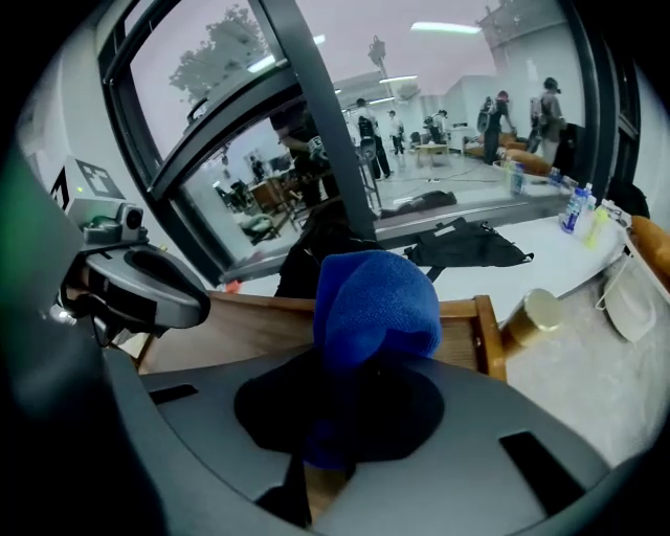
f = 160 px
Query: Give me the depth of the blue cloth at x=377, y=304. Answer in centimeters. Digits only.
Result: 7.6
Query: Distance from the surface at x=434, y=265 to the blue cloth at x=377, y=304? Answer in centimeters. Digits only.
Result: 49.2
Query: Estimate how far from the lens the surface at x=198, y=297 is. Answer in centimeters. Digits only.
Result: 9.3
Query: Please verify whether the lens is less than 60 cm from the surface at x=220, y=287.
Result: no
Query: Distance of the surface at x=240, y=247 from the lens? Answer in centimeters. Digits only.
Result: 104.6
Query: Give me the range from the camera to the surface at x=434, y=265. Answer in centimeters. Digits only.
Result: 47.4
Query: I'd like to know the distance between the surface at x=198, y=297 and the surface at x=220, y=287. Answer in centimeters. Digits only.
Result: 96.8
Query: I need to know which is nearer the camera, the surface at x=245, y=244 or the surface at x=351, y=185.
Result: surface at x=351, y=185
